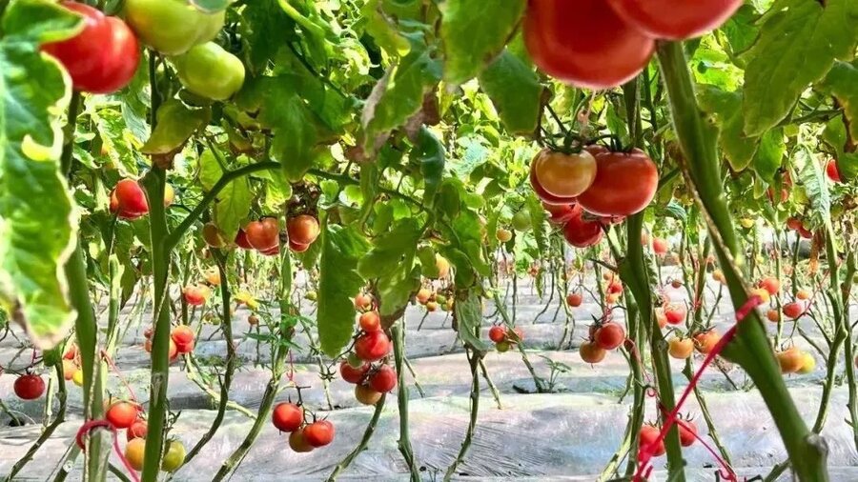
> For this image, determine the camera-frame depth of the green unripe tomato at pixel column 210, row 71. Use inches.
About 37.3 in from the camera.
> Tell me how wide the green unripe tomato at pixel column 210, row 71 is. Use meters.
Best guess: 0.062 m.
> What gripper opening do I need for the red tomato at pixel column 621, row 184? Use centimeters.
It's about 7.3 cm across.
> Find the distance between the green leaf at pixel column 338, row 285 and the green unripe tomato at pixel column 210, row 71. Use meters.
That's roughly 0.395 m.
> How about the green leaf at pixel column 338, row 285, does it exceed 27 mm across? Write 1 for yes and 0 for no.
1
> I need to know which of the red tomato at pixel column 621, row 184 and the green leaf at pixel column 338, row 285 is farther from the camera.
The green leaf is farther.
